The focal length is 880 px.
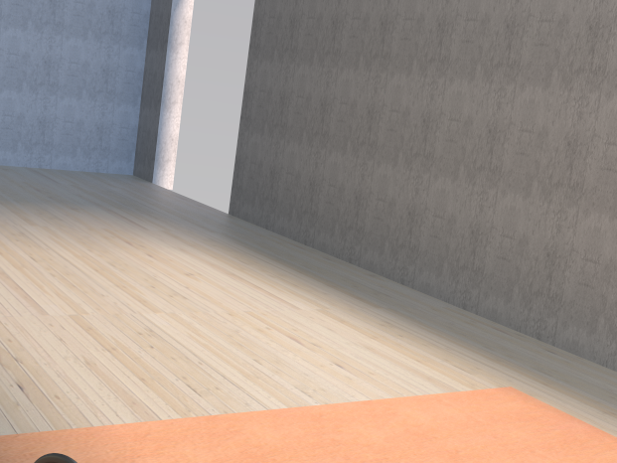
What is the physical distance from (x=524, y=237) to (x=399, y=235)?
91 centimetres

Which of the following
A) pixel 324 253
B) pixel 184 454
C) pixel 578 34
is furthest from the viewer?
pixel 324 253

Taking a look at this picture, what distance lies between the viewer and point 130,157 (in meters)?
7.98

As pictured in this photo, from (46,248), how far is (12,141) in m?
3.31

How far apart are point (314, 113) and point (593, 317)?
2460 mm

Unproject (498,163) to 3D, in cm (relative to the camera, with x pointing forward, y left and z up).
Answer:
(419, -91, 33)

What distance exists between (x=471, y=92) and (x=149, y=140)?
4020mm

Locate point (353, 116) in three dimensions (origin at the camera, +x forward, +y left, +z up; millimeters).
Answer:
(5200, -265, 676)

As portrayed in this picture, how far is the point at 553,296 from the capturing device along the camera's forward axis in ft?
12.7

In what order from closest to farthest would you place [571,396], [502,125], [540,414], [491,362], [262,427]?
[262,427], [540,414], [571,396], [491,362], [502,125]

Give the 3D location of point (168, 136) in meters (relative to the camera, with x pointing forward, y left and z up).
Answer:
(7.64, 1.20, 0.82)

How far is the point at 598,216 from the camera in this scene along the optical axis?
369 cm

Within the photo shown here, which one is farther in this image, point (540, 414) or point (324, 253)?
point (324, 253)

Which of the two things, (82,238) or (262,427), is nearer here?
(262,427)

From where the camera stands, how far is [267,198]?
6.00m

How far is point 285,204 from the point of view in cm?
580

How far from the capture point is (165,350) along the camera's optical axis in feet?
10.0

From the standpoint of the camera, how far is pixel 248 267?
183 inches

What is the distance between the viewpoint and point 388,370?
318 centimetres

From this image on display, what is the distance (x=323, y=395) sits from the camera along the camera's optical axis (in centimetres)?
281

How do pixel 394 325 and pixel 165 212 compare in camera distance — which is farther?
pixel 165 212

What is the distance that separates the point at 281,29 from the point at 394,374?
3.38 metres

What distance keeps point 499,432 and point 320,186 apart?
9.75 ft
